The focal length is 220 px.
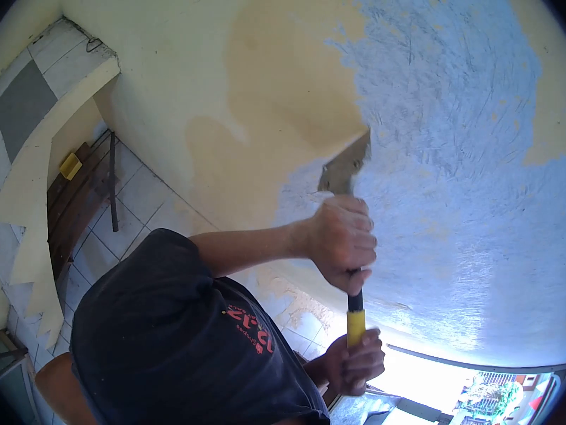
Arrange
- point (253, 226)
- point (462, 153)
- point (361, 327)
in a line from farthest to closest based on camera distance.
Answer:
point (253, 226) → point (361, 327) → point (462, 153)

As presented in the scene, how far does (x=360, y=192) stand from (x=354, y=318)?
6.95 inches

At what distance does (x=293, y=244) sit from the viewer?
282 mm

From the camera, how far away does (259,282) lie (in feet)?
4.85

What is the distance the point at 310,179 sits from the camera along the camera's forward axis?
1.180 feet

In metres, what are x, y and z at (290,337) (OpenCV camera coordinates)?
(0.065, 1.014, 1.552)

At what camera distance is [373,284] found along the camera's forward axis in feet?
1.96

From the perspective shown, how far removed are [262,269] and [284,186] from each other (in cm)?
114.6

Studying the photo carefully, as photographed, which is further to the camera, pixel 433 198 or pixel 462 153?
pixel 433 198

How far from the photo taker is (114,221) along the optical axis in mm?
1046

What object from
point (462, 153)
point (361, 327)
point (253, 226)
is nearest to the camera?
point (462, 153)

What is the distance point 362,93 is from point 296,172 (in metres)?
0.20

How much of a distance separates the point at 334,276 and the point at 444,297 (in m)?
0.41

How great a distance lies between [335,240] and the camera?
219mm

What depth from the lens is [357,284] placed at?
0.22m

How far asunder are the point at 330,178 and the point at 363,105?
105 mm

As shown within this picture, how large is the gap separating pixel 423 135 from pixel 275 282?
4.826 ft

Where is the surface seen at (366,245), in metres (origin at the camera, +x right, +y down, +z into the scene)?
(0.092, 0.037, 0.226)

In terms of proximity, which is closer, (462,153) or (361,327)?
(462,153)

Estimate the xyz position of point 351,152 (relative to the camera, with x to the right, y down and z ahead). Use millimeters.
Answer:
(81, -70, 242)

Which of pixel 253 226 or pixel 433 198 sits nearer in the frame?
pixel 433 198

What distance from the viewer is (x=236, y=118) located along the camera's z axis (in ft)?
1.07

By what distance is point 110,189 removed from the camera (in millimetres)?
1085
